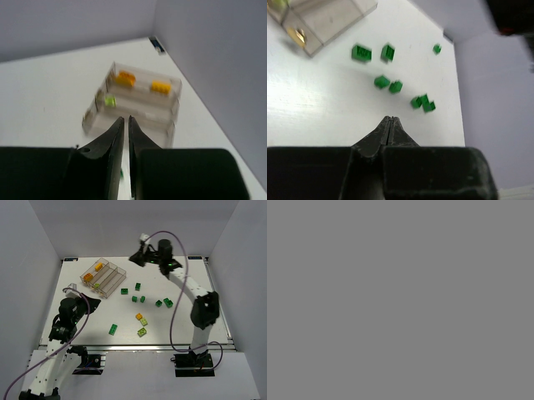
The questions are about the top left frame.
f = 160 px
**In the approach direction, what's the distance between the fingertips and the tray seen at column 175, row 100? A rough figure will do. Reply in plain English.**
In the pointing direction, the distance still to close between the jaws and the tray seen at column 175, row 100 is 10 inches.

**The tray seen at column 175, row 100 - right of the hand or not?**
Yes

